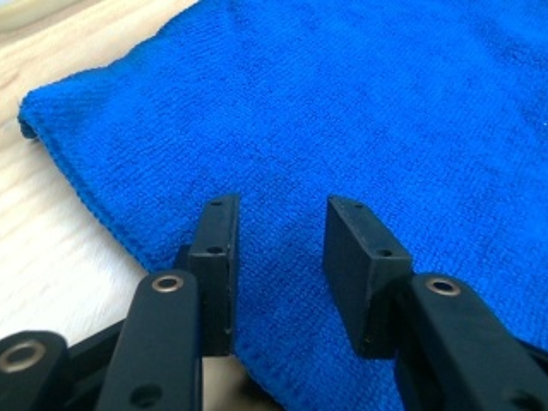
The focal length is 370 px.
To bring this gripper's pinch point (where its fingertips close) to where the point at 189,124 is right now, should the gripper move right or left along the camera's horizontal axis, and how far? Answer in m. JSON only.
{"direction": "left", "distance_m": 0.028}

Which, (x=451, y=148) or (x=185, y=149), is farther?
(x=451, y=148)

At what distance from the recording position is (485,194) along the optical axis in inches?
5.24

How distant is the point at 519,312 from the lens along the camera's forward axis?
0.343ft

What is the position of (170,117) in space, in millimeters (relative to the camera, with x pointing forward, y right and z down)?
(115, -33, -28)

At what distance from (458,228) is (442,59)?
0.313 feet

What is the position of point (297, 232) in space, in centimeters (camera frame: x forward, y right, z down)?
(10.7, 0.6, 0.8)

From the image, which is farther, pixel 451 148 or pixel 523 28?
pixel 523 28

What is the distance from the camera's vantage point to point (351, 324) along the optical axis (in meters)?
0.081

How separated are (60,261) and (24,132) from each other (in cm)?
4.5

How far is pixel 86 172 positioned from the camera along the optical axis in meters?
0.094

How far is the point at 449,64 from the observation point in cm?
17.5

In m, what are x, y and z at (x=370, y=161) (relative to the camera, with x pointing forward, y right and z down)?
(0.130, 0.033, -0.015)

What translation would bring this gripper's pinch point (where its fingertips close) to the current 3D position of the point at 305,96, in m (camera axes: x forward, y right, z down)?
(0.027, 0.010, -0.049)

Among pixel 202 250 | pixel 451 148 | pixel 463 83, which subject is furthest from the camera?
pixel 463 83

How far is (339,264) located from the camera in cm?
8.8

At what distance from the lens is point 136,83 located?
11.6cm

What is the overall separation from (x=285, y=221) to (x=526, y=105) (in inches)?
5.36

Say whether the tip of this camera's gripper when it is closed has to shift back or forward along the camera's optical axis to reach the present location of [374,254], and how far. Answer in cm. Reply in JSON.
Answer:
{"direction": "back", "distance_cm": 4.0}

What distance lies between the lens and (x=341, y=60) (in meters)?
0.159

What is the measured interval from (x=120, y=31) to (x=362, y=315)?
0.482 ft

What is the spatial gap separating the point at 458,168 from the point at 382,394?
87 millimetres

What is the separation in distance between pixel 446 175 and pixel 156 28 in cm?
13.1

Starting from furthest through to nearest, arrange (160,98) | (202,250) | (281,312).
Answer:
(160,98) > (281,312) > (202,250)

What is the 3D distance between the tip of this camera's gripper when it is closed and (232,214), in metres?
0.030

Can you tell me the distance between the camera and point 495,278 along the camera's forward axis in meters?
0.110

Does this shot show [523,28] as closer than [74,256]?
No
